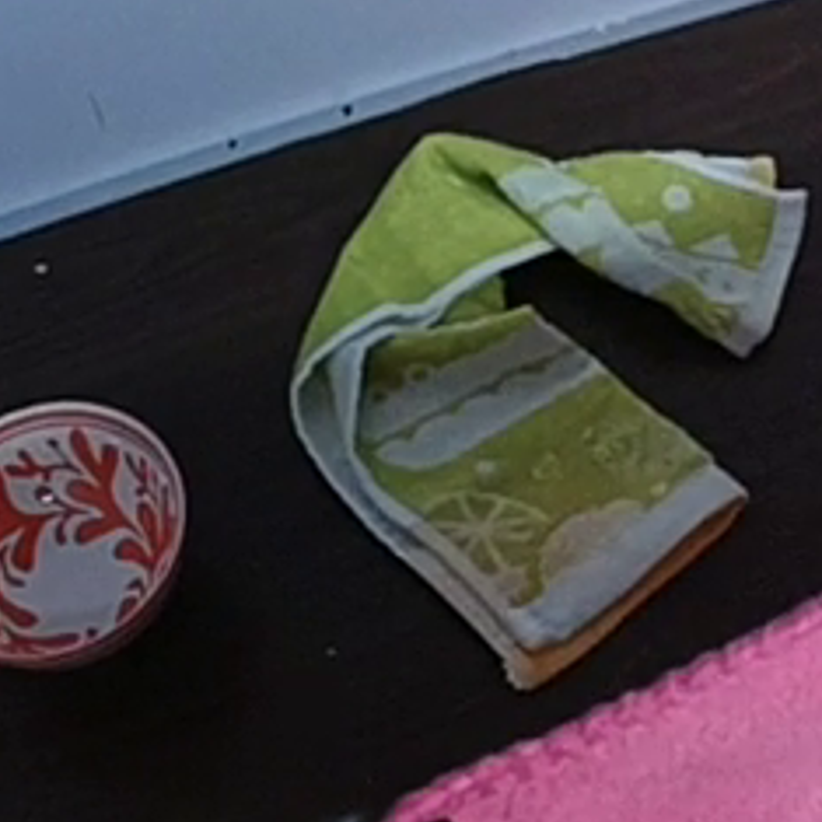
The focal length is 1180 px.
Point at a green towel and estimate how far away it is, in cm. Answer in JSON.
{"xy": [536, 491], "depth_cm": 47.3}
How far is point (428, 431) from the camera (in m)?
0.503
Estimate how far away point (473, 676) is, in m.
0.429
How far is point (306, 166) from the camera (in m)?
0.634
